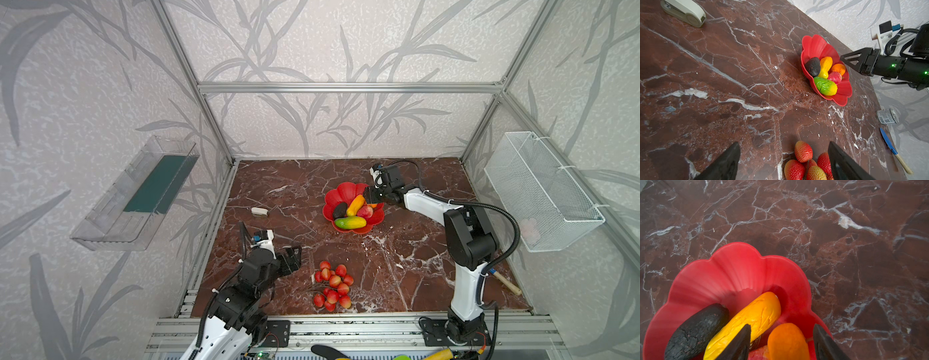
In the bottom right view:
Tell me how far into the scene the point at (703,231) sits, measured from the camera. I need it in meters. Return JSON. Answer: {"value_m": 0.250}
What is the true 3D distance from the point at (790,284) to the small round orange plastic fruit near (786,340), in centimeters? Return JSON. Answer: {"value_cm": 5.9}
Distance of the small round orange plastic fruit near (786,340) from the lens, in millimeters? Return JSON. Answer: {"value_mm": 106}
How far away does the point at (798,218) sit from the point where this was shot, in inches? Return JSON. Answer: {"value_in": 7.9}
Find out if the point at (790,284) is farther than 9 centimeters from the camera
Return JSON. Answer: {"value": true}
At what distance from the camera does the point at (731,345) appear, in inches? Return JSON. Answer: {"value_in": 2.7}
